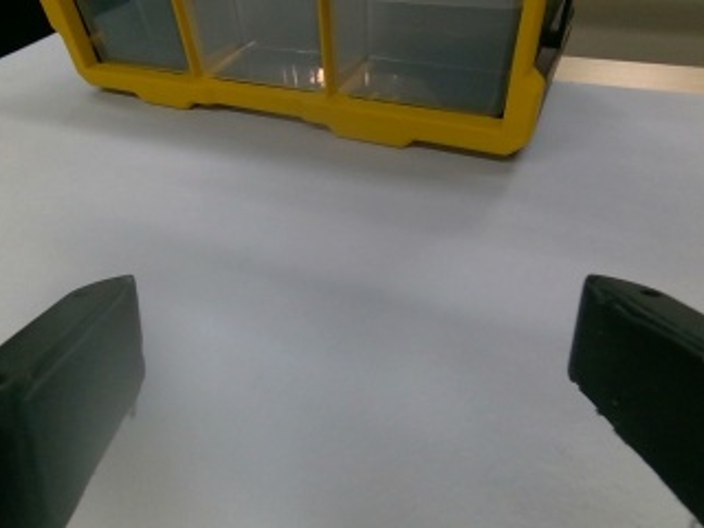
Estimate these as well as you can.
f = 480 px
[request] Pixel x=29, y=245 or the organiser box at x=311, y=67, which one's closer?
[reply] I'd say pixel x=29, y=245.
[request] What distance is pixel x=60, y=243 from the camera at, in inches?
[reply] About 10.6in from the camera.
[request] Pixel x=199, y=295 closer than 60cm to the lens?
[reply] Yes
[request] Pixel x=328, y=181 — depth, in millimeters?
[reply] Estimated at 301mm.
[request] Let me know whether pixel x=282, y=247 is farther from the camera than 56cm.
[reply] No
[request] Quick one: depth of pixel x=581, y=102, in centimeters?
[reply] The camera is 35.4cm from pixel x=581, y=102.
